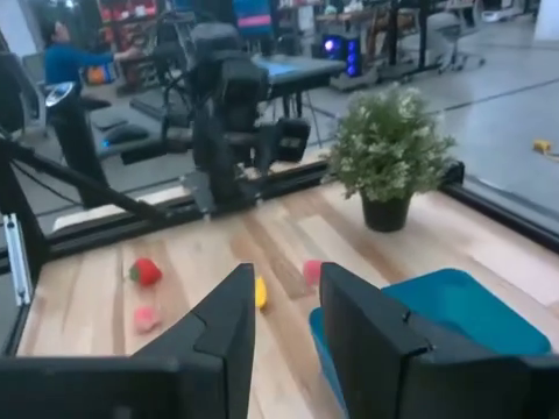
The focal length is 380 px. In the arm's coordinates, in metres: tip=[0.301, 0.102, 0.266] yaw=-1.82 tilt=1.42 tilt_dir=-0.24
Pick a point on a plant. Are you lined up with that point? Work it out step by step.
Plant: at (388, 157)
Going straight down, the gripper lands: below the image
Error right in the image ~ 0.160 m
Error up in the image ~ 0.396 m
Image right, in the arm's axes = (cos(yaw), sin(yaw)) = (cos(-1.82), sin(-1.82)) = (-0.247, -0.969)
Image up, in the arm's axes = (-sin(yaw), cos(yaw)) = (0.969, -0.247)
Move = error right * image right + error up * image up = 0.160 * (-0.247, -0.969) + 0.396 * (0.969, -0.247) = (0.344, -0.253) m
New position = tip + move = (0.301, 0.102) + (0.344, -0.253) = (0.645, -0.151) m
Length of the move = sqrt(0.344**2 + (-0.253)**2) = 0.427 m
Lined up (within 0.02 m)? 0.427 >= 0.02, so no
